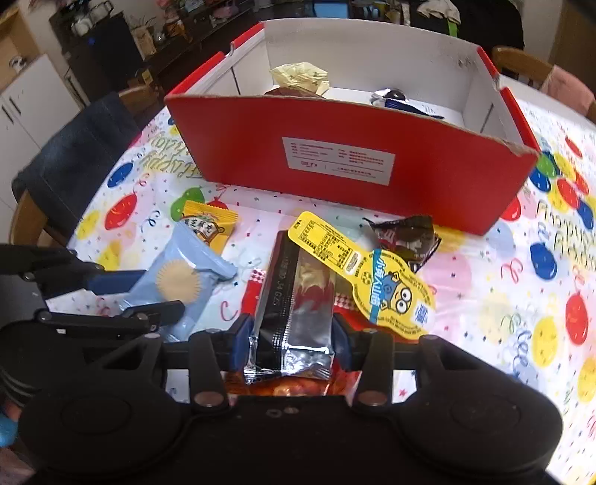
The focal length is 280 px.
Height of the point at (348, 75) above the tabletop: 2.0 cm
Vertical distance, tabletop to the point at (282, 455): 14.5 cm
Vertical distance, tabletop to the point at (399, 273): 2.3 cm
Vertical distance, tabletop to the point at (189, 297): 1.8 cm
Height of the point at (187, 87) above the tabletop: 10.0 cm
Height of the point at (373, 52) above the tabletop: 6.0 cm
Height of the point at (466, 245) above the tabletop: 0.0 cm
